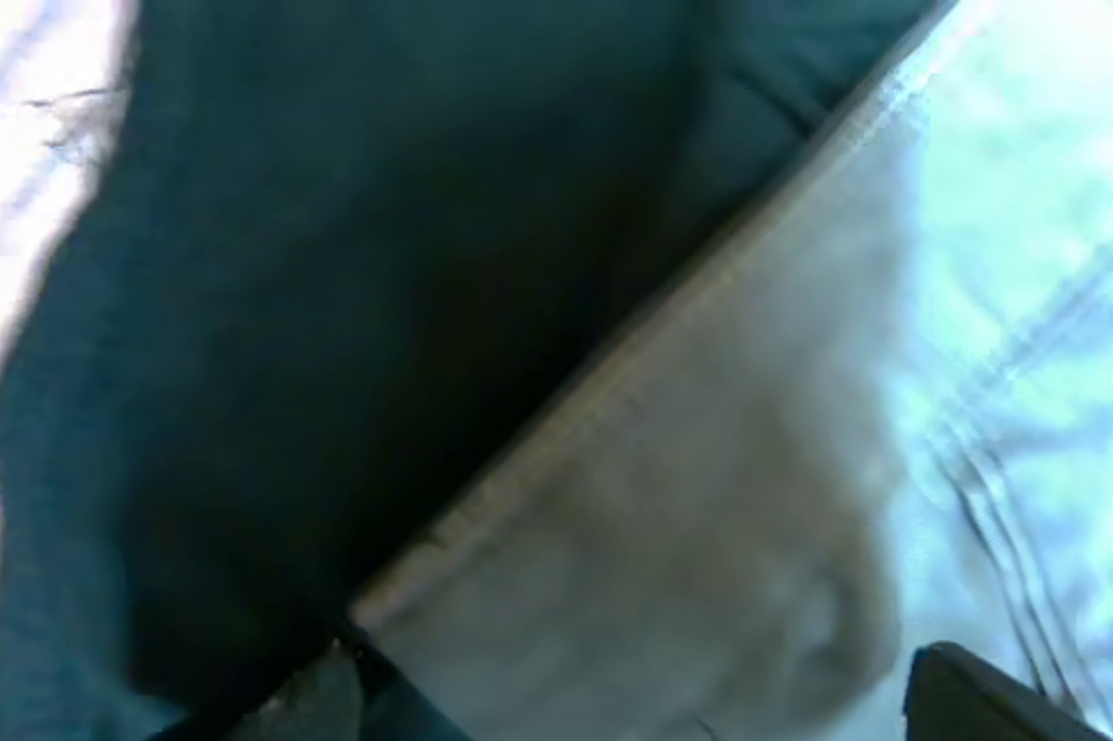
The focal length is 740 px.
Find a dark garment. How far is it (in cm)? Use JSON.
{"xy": [417, 181], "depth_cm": 9.4}
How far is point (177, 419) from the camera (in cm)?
9.4
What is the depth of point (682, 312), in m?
0.10
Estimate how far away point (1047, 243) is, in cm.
10.0
